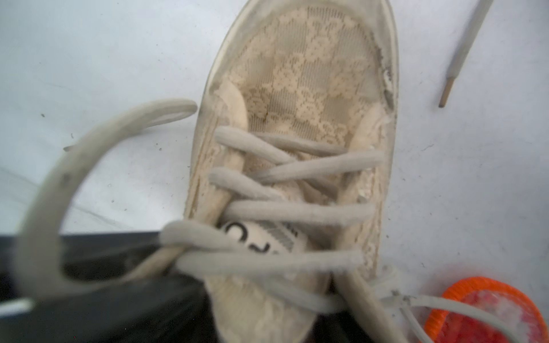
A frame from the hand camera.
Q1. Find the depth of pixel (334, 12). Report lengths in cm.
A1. It's about 8.0 centimeters away.

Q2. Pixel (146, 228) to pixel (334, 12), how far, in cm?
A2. I get 14.9 centimeters.

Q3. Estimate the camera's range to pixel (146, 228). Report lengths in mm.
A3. Roughly 123 millimeters from the viewpoint.

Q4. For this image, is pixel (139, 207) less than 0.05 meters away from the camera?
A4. No

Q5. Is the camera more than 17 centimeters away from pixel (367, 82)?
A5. No

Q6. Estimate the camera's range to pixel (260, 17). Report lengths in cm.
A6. Its depth is about 8.2 centimeters.

